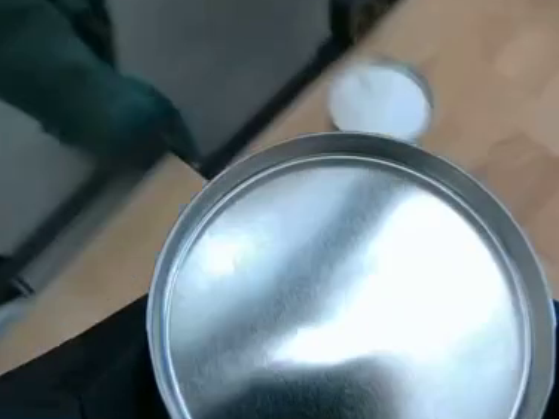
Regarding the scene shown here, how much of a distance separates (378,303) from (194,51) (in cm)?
151.4

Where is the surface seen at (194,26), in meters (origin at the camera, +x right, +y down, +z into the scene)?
(-0.263, -0.568, 1.505)

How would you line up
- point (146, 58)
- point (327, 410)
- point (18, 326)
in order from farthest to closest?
point (146, 58) > point (18, 326) > point (327, 410)

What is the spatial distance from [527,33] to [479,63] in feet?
0.181

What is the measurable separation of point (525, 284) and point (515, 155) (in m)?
0.351

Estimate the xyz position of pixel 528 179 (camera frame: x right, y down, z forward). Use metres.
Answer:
(0.200, -0.024, 0.380)

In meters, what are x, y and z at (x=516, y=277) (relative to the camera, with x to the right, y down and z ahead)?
(0.039, 0.011, 0.077)

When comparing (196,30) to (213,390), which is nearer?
(213,390)

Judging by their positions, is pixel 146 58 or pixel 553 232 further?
pixel 146 58

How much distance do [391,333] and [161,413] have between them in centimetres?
4.3

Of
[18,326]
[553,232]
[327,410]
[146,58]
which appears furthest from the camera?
[146,58]

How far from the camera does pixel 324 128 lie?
16.06 inches

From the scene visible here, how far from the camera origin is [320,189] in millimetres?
79

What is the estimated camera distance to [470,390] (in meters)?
0.065

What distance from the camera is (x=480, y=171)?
38.6 cm

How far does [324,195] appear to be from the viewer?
7.8 cm

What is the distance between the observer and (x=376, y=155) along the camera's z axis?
0.080 metres

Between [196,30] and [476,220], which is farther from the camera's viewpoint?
[196,30]

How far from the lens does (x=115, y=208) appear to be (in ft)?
0.783

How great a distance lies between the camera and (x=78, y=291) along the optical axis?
0.225m

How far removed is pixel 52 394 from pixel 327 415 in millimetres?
34

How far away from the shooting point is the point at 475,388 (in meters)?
0.065
